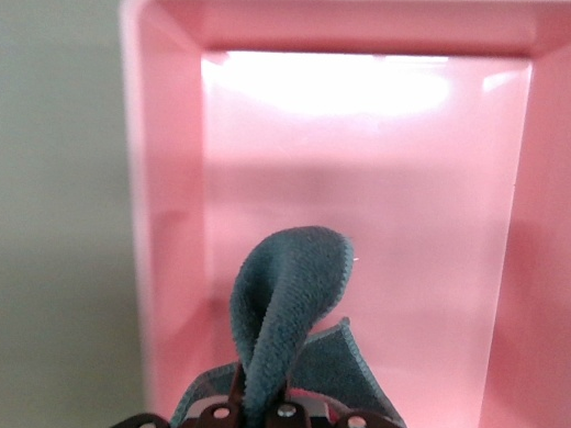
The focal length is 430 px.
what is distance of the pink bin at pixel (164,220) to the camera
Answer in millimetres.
About 246 millimetres from the camera.
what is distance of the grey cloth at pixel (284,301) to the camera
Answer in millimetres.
About 137 millimetres from the camera.
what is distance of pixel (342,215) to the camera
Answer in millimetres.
About 312 millimetres from the camera.
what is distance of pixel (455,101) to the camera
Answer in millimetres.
About 292 millimetres from the camera.
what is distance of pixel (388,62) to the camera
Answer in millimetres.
About 288 millimetres from the camera.
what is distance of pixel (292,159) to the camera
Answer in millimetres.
About 304 millimetres from the camera.
